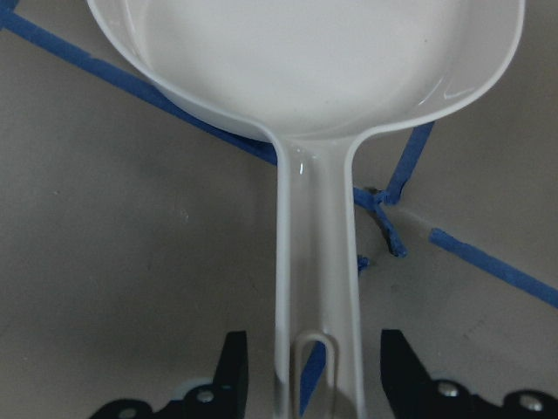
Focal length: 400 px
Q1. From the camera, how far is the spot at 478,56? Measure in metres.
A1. 0.210 m.

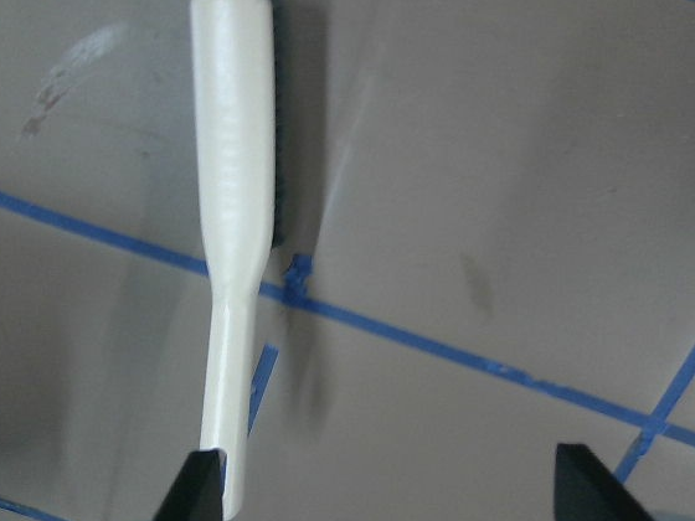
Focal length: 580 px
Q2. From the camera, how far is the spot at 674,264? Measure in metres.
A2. 0.322 m.

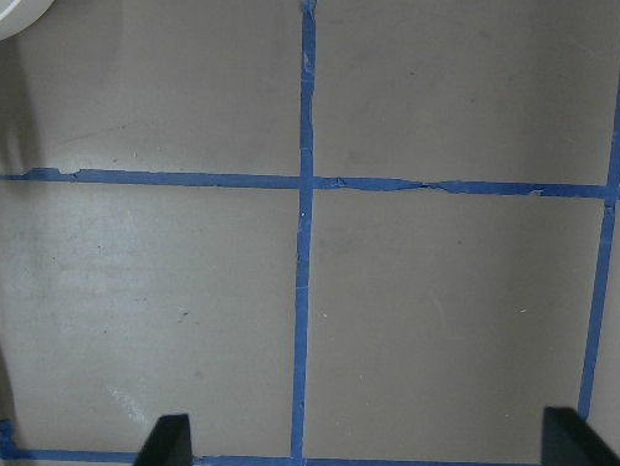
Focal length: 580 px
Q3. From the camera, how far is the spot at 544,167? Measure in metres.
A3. 0.440 m.

